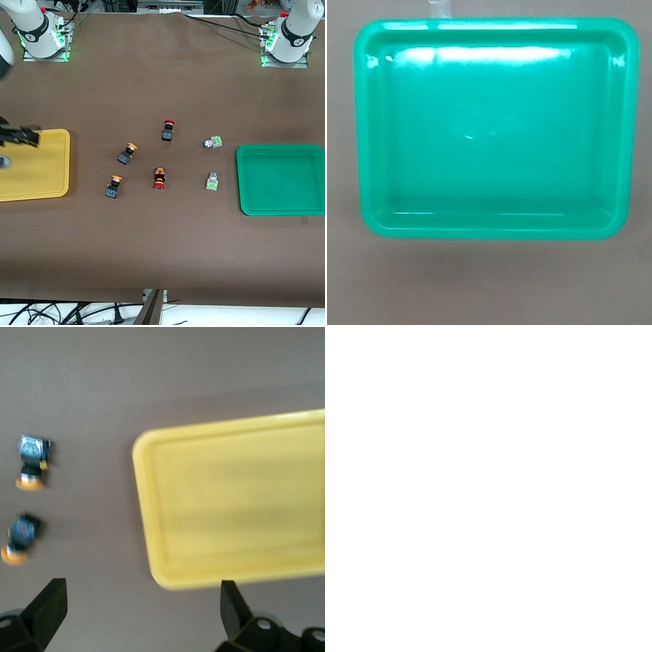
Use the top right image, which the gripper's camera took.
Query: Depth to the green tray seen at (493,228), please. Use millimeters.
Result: 540
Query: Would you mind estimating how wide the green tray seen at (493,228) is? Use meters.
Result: 0.329
